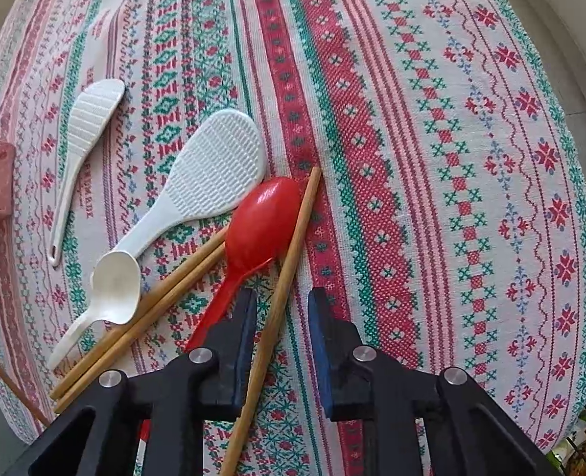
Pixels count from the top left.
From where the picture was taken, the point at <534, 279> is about 11 cm away.
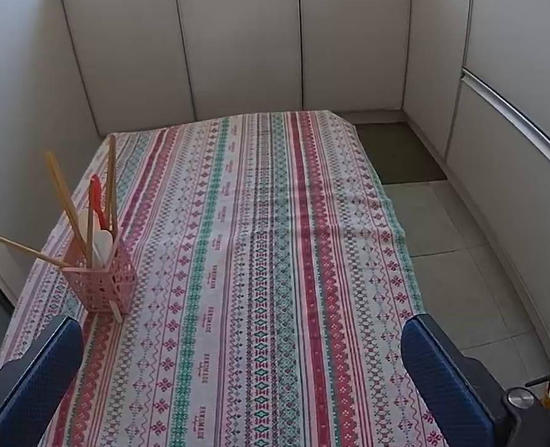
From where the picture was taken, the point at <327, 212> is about 65 cm away.
